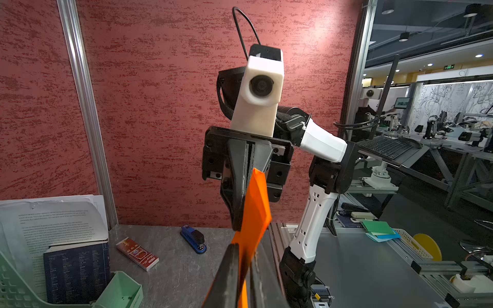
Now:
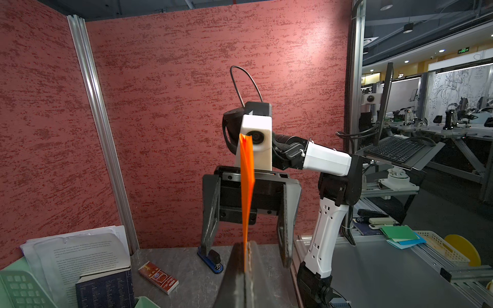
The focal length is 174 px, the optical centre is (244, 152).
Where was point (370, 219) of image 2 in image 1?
[352, 213]
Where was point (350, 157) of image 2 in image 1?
[346, 144]
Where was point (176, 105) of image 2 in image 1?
[169, 74]
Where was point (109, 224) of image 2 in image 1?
[86, 194]
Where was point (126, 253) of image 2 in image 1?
[104, 225]
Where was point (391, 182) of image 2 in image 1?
[374, 181]
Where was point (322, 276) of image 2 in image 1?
[306, 261]
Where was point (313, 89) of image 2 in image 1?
[315, 76]
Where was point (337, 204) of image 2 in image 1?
[326, 192]
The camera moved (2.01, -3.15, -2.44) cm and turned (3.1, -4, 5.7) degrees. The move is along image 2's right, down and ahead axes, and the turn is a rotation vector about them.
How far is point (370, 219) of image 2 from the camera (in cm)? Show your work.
Same point in image 1: (352, 213)
Lens distortion: small
Without the rotation = (352, 213) rotated by (-3.1, 4, -5.7) degrees = (379, 215)
Shift in x = 379 − 370 = 9 px, too small to triangulate
Estimated depth ≈ 83.0 cm
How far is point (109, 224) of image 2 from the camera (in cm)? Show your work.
Same point in image 1: (86, 194)
Lens distortion: small
Without the rotation = (86, 194) rotated by (-3.1, 4, -5.7) degrees = (110, 216)
Shift in y = 216 − 224 = -8 px, too small to triangulate
Estimated depth ≈ 74.4 cm
